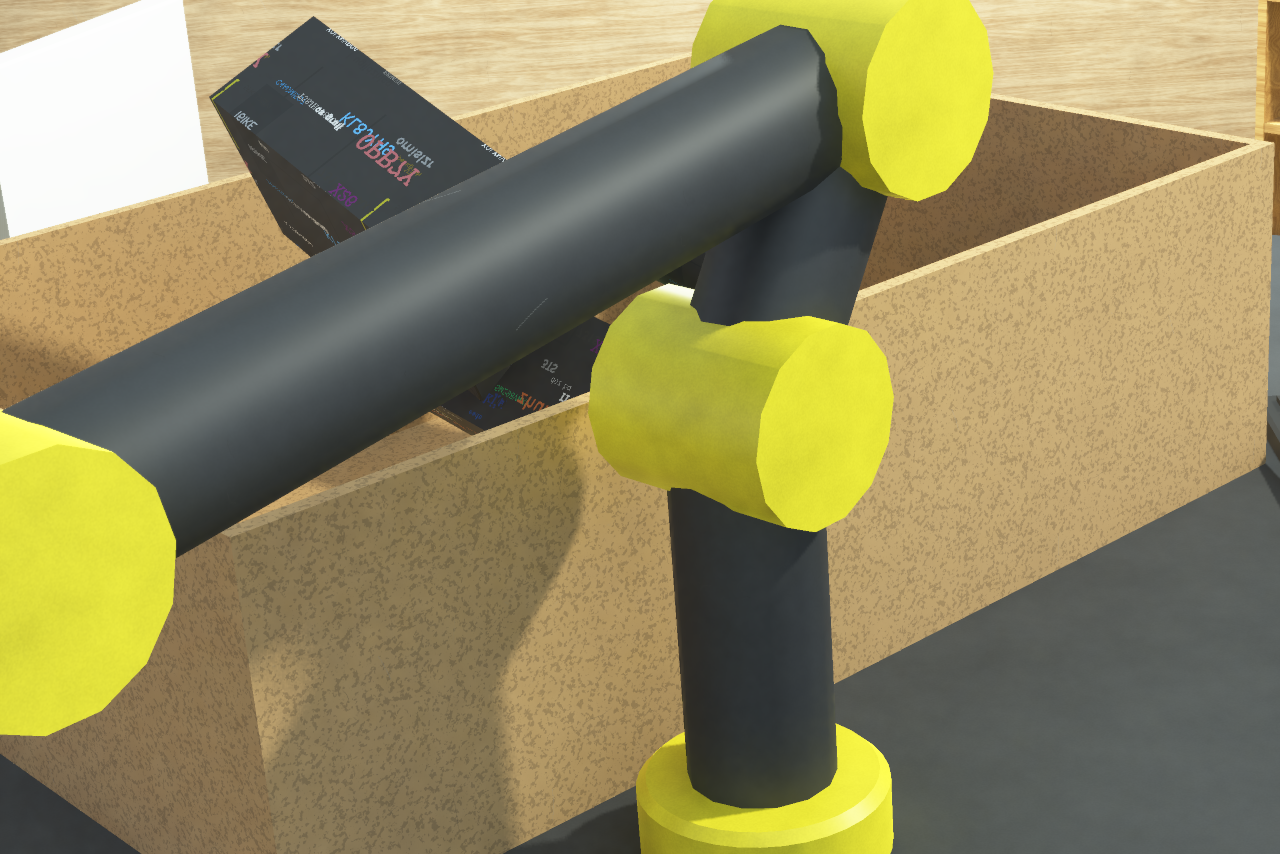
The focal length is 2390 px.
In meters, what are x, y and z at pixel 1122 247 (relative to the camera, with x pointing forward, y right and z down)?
(1.103, 0.223, -0.083)

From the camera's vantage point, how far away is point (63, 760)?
98.2 cm

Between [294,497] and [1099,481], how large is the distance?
0.425 meters

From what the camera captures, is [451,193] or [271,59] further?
[271,59]

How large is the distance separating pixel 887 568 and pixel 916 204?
363 millimetres

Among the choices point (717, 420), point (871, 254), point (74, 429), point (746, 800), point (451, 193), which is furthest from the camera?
point (871, 254)

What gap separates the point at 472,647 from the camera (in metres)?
0.894

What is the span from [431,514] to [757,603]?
123 mm

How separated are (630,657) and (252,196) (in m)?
0.415

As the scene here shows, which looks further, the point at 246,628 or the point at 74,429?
the point at 246,628

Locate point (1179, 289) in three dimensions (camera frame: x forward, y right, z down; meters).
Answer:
(1.141, 0.258, -0.066)

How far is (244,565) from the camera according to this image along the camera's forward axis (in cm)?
81.5

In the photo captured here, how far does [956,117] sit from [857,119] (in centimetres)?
5.3

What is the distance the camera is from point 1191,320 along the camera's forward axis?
3.786 ft

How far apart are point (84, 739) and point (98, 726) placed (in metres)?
0.019

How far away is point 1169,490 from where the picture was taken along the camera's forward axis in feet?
3.857

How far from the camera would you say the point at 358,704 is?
2.833 ft

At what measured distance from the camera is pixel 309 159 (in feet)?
3.419

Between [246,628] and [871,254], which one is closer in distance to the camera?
[246,628]

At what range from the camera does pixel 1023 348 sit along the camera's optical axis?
107.2 centimetres

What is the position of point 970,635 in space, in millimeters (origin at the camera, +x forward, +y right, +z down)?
(1073, 149, 94)

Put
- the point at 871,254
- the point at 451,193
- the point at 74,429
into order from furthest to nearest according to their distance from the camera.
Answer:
the point at 871,254
the point at 451,193
the point at 74,429

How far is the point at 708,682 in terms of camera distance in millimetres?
868
